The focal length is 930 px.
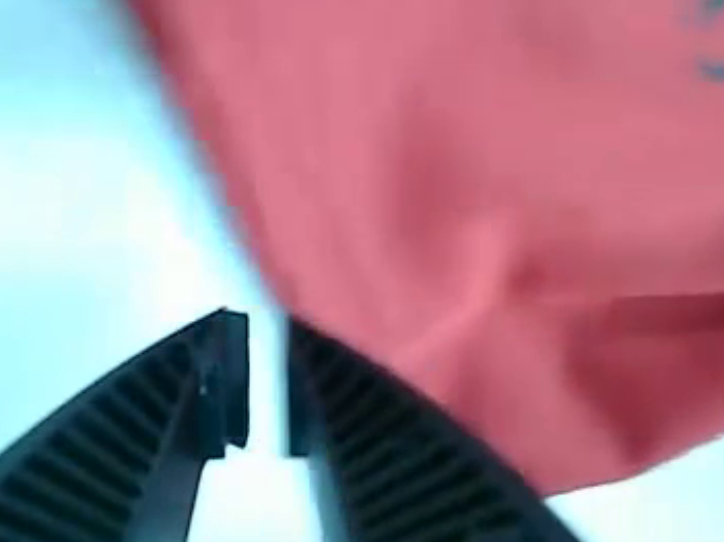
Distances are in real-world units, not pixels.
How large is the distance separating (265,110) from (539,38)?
0.151 ft

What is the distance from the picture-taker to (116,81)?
0.145 meters

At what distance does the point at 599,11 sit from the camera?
0.151 metres

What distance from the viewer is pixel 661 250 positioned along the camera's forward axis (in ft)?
0.580

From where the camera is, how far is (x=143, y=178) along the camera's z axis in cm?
15.4

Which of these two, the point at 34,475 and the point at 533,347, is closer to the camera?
the point at 34,475

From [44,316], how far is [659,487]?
13.2 centimetres

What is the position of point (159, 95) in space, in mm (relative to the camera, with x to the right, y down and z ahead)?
(-33, -28, 147)

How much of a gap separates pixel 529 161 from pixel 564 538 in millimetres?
85

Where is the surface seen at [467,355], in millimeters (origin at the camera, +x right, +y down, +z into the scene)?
(20, 16, 183)

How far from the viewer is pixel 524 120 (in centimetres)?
15.9

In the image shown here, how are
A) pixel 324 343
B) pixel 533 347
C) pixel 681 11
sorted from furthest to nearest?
1. pixel 533 347
2. pixel 681 11
3. pixel 324 343

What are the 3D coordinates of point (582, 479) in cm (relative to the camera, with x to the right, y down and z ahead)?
(4.5, 4.2, 19.7)

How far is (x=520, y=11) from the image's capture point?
148mm

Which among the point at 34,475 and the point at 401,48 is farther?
the point at 401,48

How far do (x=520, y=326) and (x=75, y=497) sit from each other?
0.353 ft

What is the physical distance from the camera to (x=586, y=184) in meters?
0.167

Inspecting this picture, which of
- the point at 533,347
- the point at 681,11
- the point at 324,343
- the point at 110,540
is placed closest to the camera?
the point at 110,540

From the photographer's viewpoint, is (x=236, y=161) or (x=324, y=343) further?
(x=236, y=161)

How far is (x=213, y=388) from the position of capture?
118mm

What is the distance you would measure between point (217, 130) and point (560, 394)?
0.088 meters

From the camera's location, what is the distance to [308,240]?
164 millimetres
